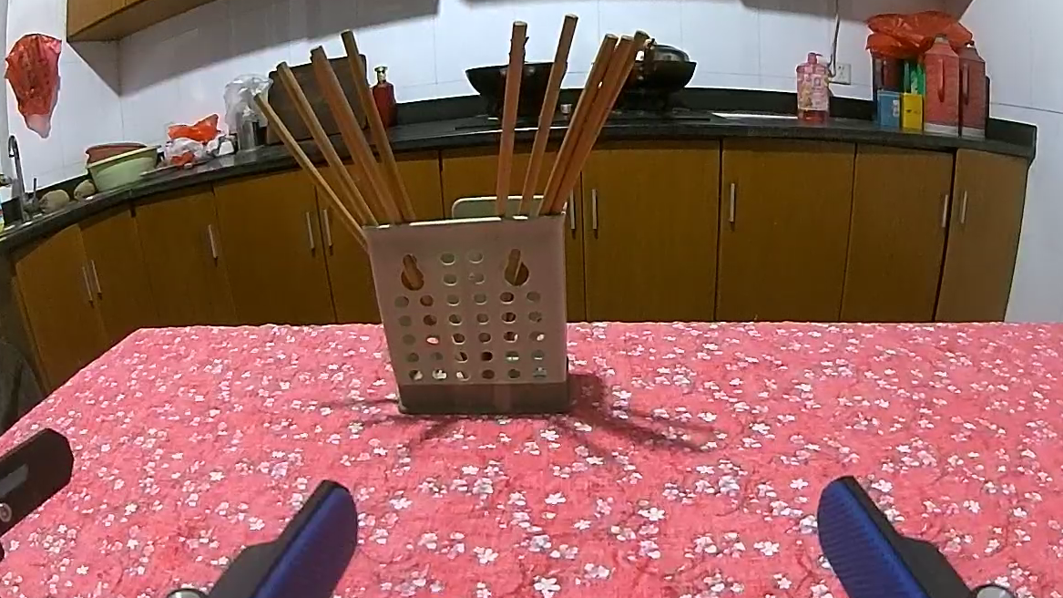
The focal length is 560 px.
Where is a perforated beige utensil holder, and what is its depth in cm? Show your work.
Position in the image: (472, 293)
Endpoints: (383, 319), (566, 313)
Span in pixels = √((566 - 383)² + (319 - 313)²) = 183 px
Physical span ≈ 12.8 cm
Distance from the camera = focal length · physical span / span in pixels = 560 · 12.8 / 183 = 39.2 cm
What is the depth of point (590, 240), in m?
1.526
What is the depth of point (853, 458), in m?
0.334
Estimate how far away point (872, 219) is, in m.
1.520
